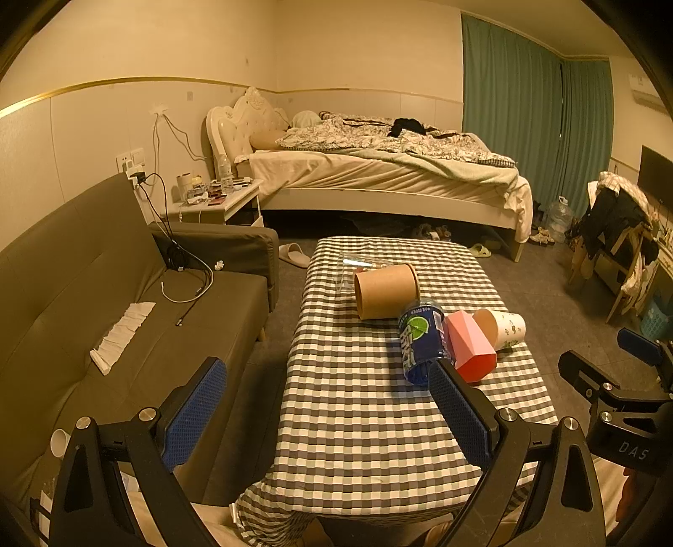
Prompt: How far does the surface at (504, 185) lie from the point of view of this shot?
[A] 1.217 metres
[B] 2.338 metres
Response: [A]

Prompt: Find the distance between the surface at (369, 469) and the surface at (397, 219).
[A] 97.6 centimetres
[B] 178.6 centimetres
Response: [B]

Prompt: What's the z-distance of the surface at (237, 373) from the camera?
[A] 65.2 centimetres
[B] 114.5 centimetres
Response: [A]

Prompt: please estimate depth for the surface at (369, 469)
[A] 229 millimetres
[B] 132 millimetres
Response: [A]

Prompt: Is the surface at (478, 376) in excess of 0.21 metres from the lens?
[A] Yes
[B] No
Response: [A]

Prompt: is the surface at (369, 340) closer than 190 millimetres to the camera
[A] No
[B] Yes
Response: [A]

